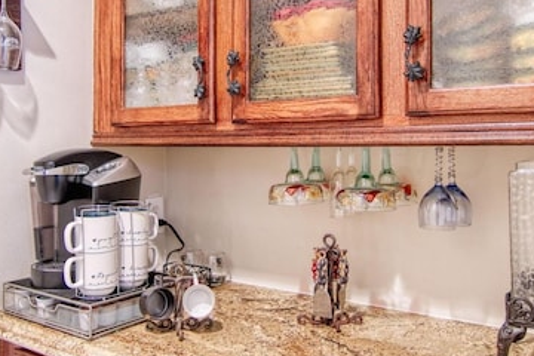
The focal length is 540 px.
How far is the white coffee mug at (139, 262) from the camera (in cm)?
143.2
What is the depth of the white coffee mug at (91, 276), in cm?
133.6
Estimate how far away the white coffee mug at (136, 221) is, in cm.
144.3
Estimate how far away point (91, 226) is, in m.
1.35
